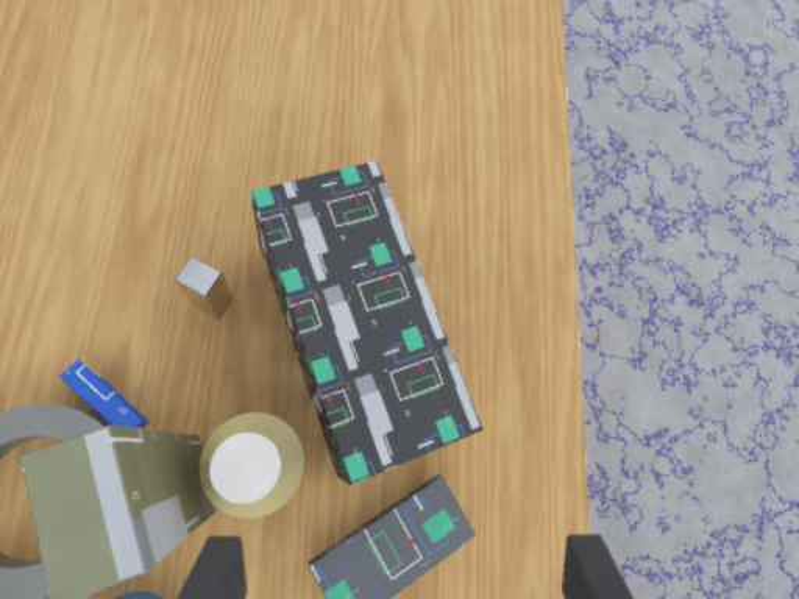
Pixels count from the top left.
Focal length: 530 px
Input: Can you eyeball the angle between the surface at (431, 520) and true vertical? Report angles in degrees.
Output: 90
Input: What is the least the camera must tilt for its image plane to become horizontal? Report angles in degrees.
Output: 19
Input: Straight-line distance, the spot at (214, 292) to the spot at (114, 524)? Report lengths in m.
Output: 0.184
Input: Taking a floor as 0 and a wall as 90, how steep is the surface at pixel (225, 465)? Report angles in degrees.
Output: 0
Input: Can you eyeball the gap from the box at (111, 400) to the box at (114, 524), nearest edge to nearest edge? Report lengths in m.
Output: 0.017
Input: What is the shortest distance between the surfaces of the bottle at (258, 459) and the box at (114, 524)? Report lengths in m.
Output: 0.009
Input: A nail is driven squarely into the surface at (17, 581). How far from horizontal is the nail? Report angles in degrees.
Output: 90
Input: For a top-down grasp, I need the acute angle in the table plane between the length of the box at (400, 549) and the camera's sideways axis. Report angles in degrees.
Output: 31
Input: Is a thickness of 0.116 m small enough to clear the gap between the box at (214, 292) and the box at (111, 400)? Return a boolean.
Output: false
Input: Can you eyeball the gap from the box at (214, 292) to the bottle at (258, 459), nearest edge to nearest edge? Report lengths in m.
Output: 0.080
